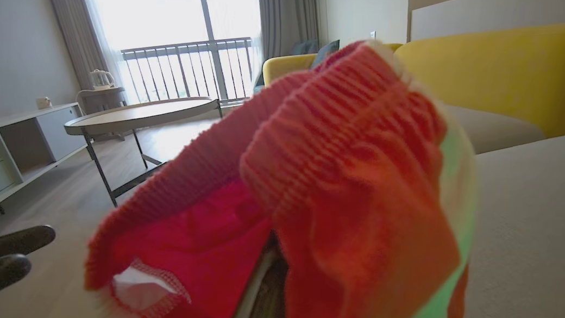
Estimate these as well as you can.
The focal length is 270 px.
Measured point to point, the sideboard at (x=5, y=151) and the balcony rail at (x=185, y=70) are 240 cm apart.
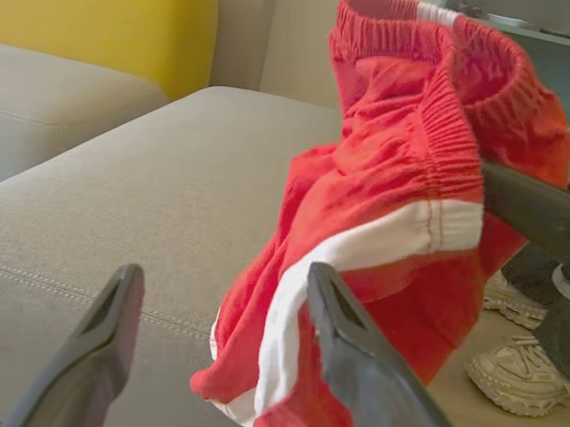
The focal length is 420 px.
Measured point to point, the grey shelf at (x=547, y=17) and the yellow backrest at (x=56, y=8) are 154 cm apart.
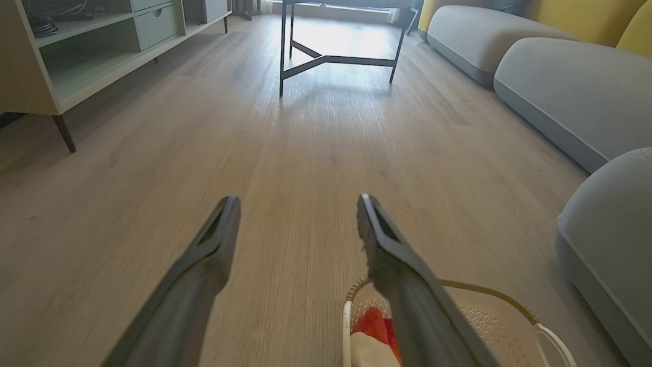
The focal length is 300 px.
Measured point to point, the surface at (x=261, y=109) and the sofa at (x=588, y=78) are 126 cm apart.
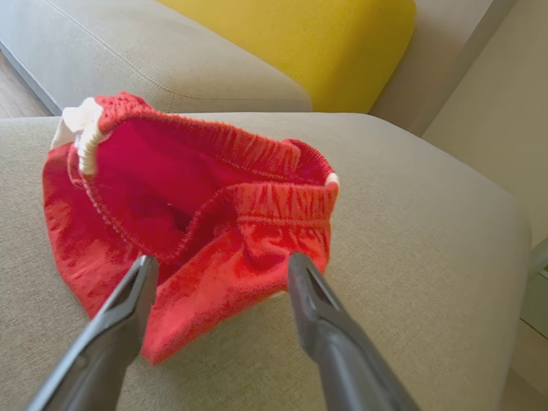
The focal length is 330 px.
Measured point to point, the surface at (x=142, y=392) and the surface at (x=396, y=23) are 100 cm apart.
